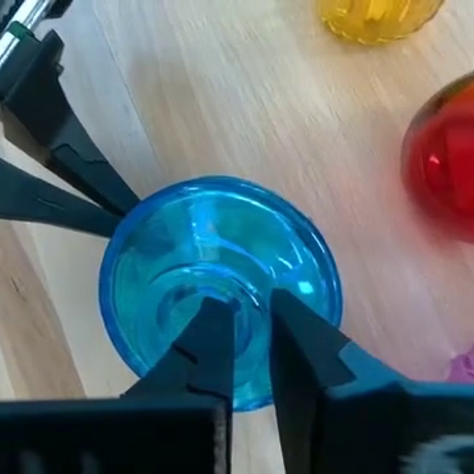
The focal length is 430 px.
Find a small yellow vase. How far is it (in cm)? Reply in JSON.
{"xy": [370, 21], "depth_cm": 18.3}
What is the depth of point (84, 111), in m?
0.27
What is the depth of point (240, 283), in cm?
11.2
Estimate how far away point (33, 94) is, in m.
0.13
